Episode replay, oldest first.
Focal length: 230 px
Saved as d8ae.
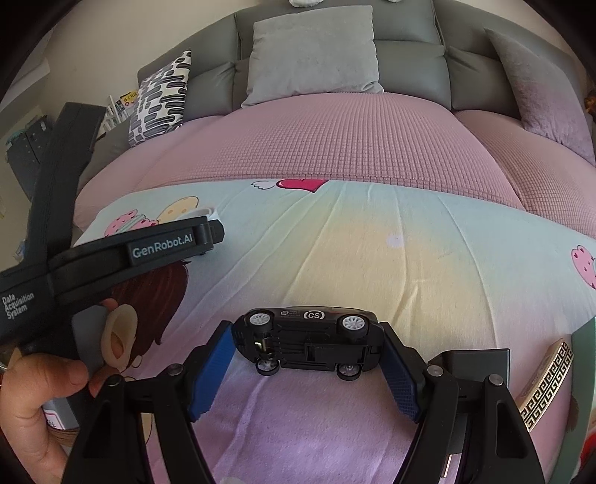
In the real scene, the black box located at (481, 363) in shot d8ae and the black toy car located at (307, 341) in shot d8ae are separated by 83 mm, point to point.
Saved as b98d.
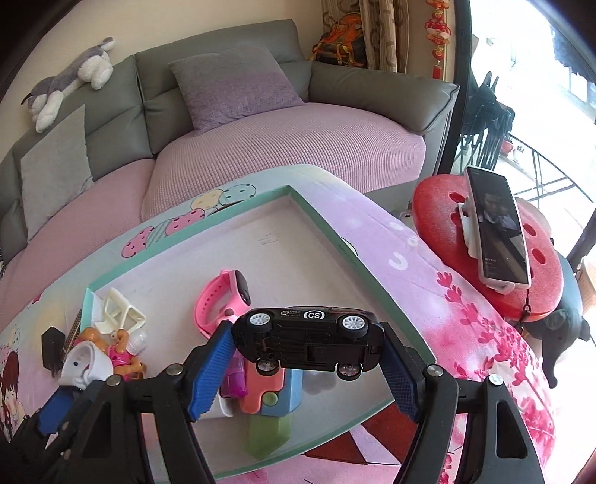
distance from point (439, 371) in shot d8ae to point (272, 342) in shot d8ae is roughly 72 mm
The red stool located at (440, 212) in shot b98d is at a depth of 273 mm.
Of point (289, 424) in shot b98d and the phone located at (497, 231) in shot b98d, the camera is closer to point (289, 424) in shot b98d.
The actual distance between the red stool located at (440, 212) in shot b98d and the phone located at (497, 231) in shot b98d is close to 96 mm.
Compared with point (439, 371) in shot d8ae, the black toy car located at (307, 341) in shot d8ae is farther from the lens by 29 mm.
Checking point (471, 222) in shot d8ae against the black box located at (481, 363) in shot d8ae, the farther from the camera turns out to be point (471, 222) in shot d8ae.
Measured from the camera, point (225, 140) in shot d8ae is 383 mm away.
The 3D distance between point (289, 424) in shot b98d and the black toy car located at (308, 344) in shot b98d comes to 74 mm.
